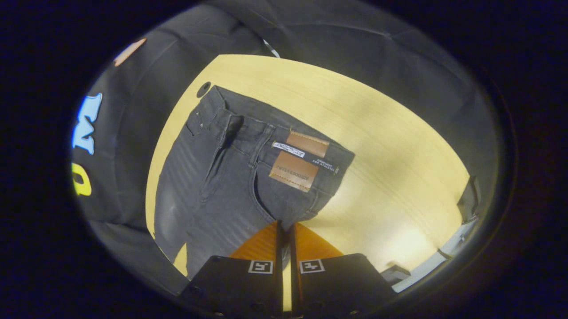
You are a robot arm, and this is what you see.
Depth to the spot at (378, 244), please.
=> 11.5 centimeters
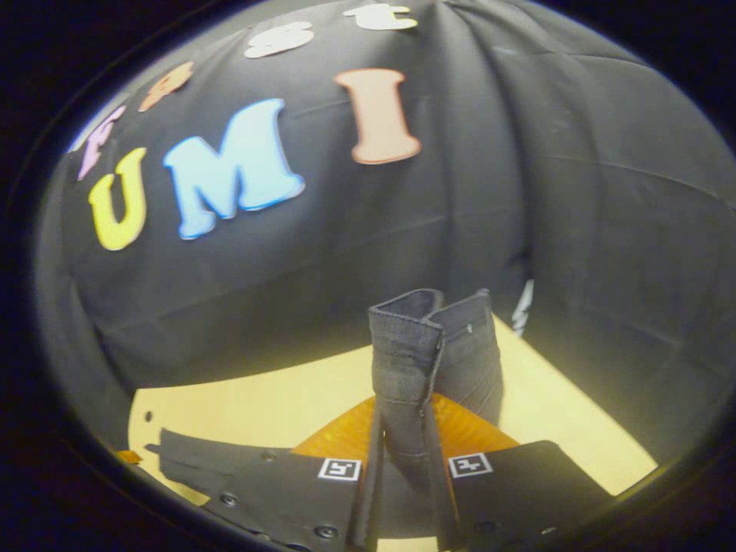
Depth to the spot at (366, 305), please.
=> 48.0 centimeters
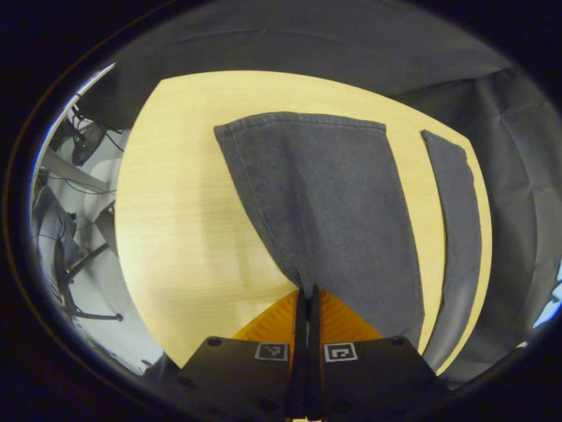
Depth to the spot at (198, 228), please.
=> 16.3 centimeters
